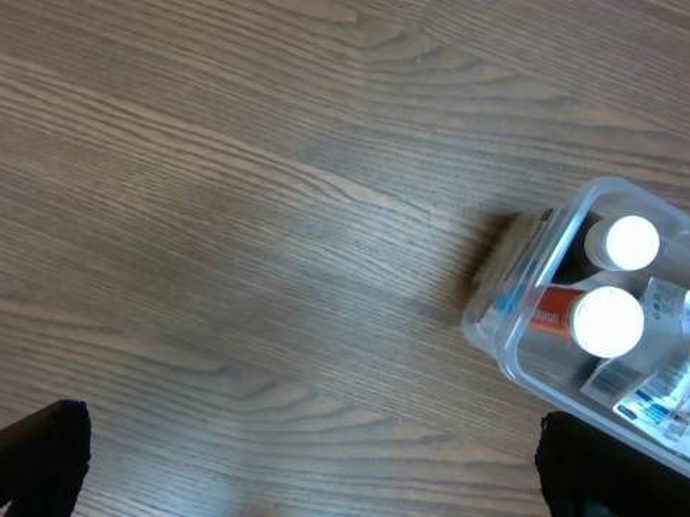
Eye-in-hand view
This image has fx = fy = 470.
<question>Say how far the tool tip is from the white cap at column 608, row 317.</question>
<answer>About 19.1 centimeters.</answer>
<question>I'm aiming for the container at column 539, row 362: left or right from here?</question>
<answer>Right.</answer>
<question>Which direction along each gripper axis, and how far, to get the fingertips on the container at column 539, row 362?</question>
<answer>17.8 centimeters right; 16.0 centimeters down; 22.4 centimeters forward.</answer>
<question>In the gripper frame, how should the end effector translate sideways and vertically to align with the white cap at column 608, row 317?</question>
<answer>14.1 centimeters right; 5.0 centimeters down.</answer>
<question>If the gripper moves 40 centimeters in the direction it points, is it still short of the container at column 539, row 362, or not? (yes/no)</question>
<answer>No.</answer>
